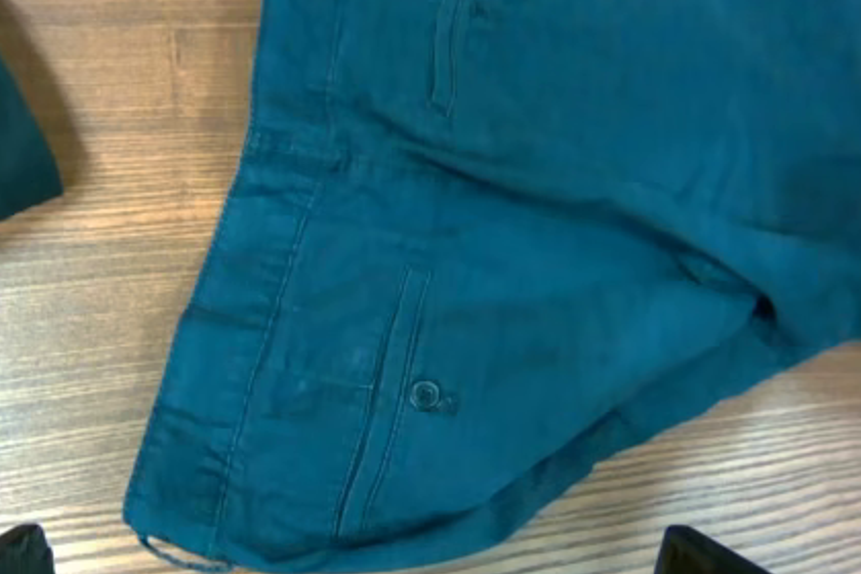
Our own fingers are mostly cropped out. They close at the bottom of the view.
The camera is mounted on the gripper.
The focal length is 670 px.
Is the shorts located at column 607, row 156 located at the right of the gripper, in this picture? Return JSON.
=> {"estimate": true}
